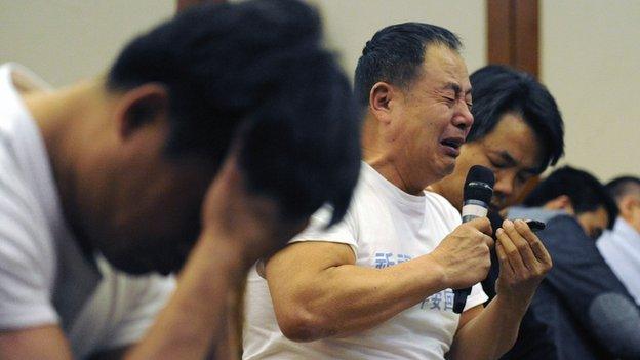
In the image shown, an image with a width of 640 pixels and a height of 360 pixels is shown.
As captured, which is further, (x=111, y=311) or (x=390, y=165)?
(x=390, y=165)

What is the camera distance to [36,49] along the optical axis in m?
8.66

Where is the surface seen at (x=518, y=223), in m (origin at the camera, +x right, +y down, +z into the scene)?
(0.37, 0.08, 3.85)

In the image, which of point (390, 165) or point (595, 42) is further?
point (595, 42)

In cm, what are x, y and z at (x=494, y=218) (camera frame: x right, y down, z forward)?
(39, 9, 453)

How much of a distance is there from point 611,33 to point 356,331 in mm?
5742

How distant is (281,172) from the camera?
181 cm

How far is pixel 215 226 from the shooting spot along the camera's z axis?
1.87 metres

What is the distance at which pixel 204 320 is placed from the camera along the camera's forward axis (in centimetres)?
191

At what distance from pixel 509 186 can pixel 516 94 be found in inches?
9.4

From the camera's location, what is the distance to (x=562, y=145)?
469 centimetres

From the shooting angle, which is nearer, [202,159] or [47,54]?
[202,159]

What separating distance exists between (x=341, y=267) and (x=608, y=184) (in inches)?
207

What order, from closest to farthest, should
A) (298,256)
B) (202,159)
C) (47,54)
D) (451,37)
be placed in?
(202,159) → (298,256) → (451,37) → (47,54)

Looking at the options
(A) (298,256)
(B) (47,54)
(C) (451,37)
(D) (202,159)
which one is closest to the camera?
(D) (202,159)

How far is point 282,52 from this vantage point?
6.04ft

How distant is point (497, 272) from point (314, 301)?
117 centimetres

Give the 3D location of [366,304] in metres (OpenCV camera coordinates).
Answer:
(0.08, 0.20, 3.39)

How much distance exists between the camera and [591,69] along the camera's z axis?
8964 mm

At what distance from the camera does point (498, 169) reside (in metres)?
4.58

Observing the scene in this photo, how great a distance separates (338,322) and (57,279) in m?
1.41

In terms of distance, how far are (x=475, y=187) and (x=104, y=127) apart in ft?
6.85

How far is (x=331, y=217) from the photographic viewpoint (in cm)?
196
